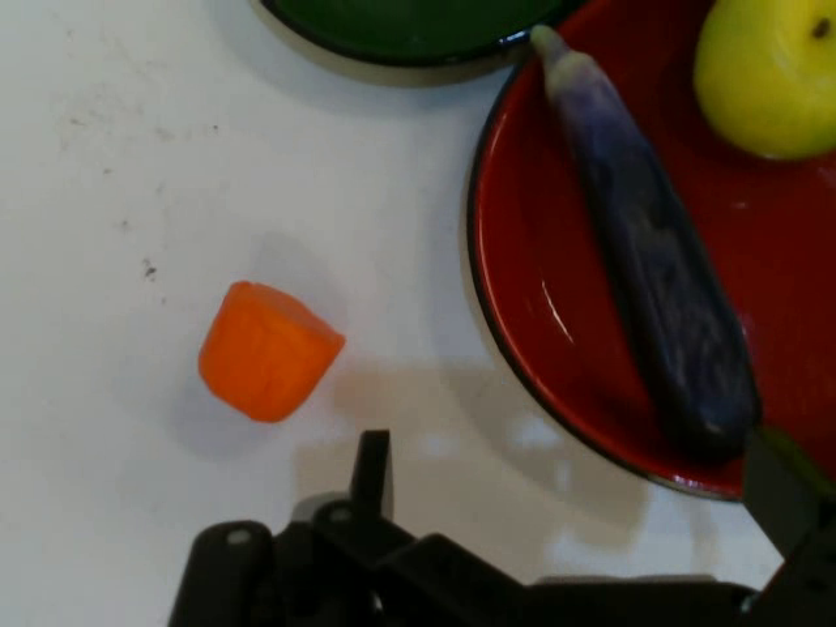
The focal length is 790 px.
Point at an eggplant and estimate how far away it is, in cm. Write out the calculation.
Position in the image: (648, 255)
Endpoints: (585, 54), (729, 459)
Size in the image = √((729 − 585)² + (459 − 54)²) = 430 px
Physical size ≈ 18.4 cm
Depth = focal length × physical size ÷ size in the image = 790 × 18.4 ÷ 430 = 33.8 cm
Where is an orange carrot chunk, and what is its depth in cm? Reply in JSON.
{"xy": [267, 352], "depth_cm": 35.1}
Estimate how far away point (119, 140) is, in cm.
43.9
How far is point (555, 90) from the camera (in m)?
0.35
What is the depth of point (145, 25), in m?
0.45
